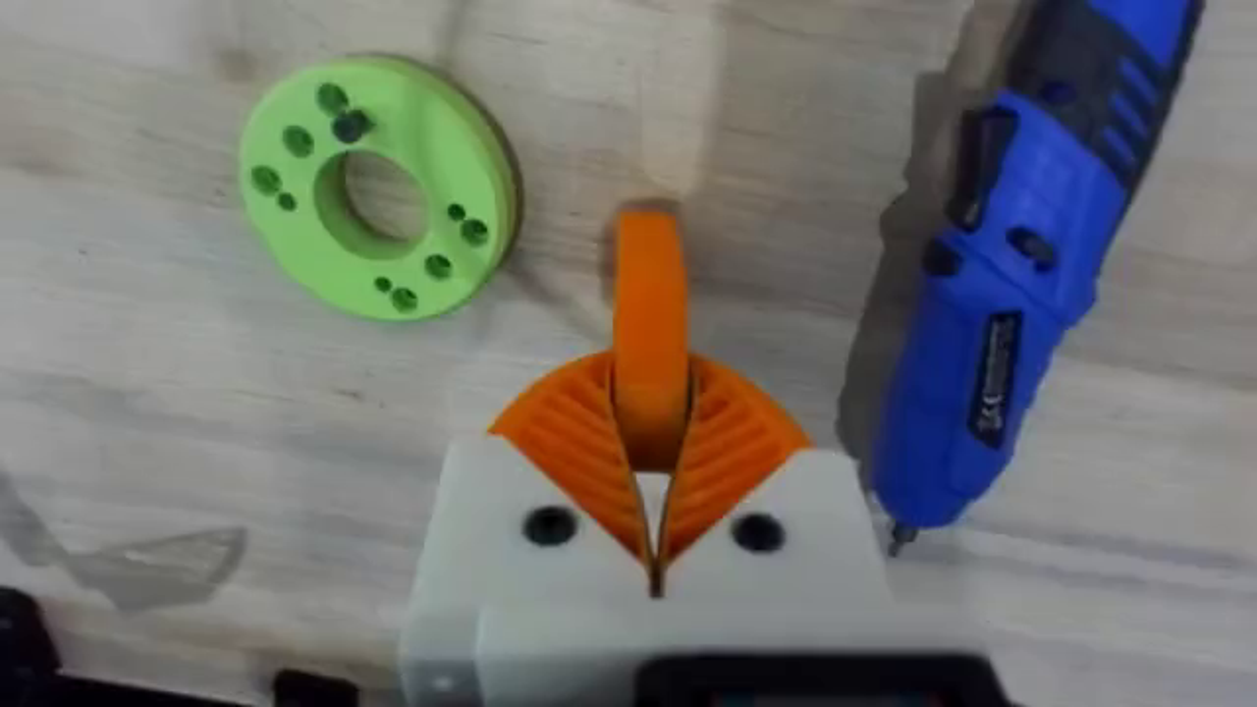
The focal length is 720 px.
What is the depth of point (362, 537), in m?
0.343
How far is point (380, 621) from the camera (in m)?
0.372
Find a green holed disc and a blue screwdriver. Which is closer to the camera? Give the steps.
Green holed disc: at (364, 105), depth ≈ 22.0 cm
Blue screwdriver: at (1057, 146), depth ≈ 19.5 cm
Compare the depths: 19.5 < 22.0
Closer: blue screwdriver
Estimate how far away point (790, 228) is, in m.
0.251
